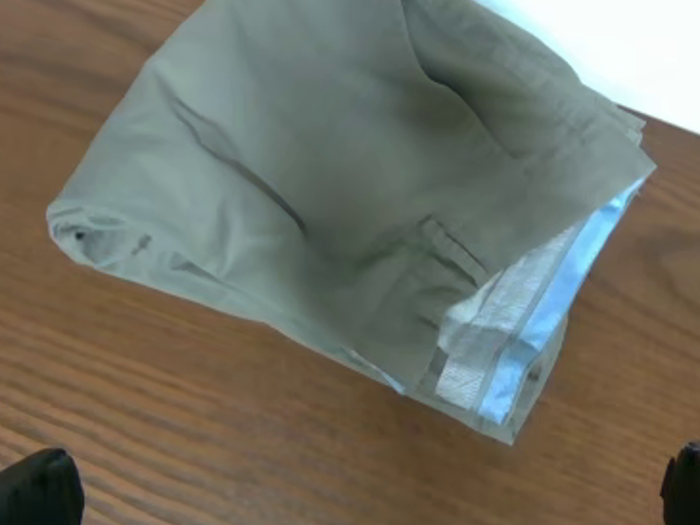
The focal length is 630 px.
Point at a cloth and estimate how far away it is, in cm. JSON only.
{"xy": [355, 146], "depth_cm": 35.6}
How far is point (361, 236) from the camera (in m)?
0.34
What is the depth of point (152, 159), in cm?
31.7
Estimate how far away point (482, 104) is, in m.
0.37
